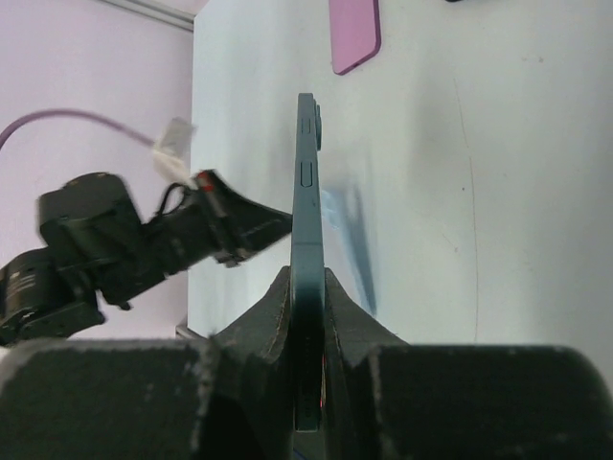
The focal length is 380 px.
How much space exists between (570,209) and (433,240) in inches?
4.37

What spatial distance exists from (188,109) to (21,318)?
2.276 ft

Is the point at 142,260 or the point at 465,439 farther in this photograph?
the point at 142,260

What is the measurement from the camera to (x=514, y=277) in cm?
28.2

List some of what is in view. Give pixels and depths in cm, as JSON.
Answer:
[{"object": "phone", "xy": [306, 192], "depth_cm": 13.3}]

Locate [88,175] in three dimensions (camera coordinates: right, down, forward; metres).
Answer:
(-0.188, -0.048, 0.314)

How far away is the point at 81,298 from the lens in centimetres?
31.6

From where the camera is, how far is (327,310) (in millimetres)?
100

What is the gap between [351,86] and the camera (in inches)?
17.04

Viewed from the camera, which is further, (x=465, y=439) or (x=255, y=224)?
(x=255, y=224)

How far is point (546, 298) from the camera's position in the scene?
0.868 ft

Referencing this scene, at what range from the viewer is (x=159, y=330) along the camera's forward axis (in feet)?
2.841

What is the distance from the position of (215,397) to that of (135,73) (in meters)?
0.941

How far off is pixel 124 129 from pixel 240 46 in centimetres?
33.2

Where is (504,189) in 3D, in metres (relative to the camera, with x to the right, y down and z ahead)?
(0.151, -0.034, 0.290)

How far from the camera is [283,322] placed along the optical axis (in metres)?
0.092

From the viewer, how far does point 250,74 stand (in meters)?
0.633
